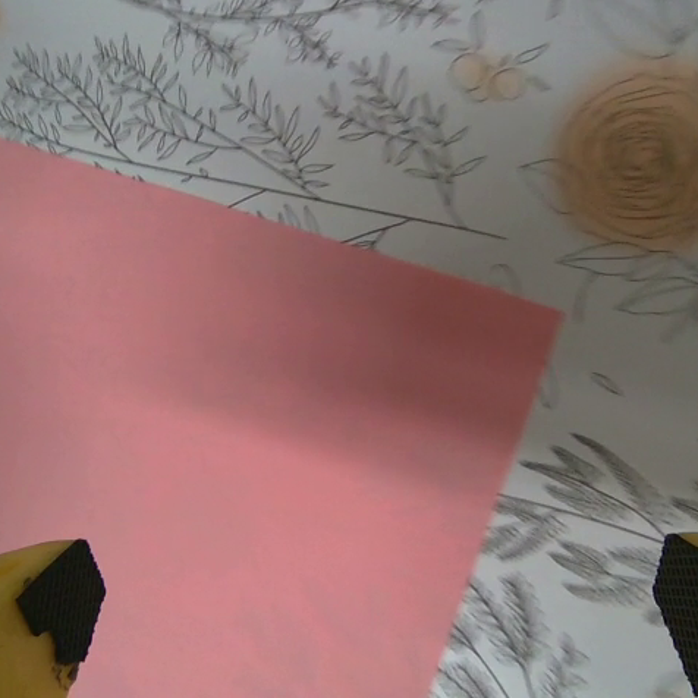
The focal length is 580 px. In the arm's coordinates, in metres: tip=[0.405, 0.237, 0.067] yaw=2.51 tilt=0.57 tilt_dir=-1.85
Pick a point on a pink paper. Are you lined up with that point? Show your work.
Pink paper: at (272, 415)
Where the gripper would land: (420, 507)
Offset right in the picture ≈ -0.038 m
Offset up in the picture ≈ 0.023 m
Picture right, in the arm's axes = (cos(yaw), sin(yaw)) = (cos(2.51), sin(2.51)) = (-0.807, 0.590)
Picture up, in the arm's axes = (-sin(yaw), cos(yaw)) = (-0.590, -0.807)
Move = offset right × picture right + offset up × picture up = -0.038 × (-0.807, 0.590) + 0.023 × (-0.590, -0.807) = (0.017, -0.041) m
Goal = tip + move = (0.405, 0.237) + (0.017, -0.041) = (0.422, 0.196) m
Length of the move = √(0.017² + (-0.041)²) = 0.044 m
Lined up (within 0.02 m)? 0.044 ≥ 0.02, so no
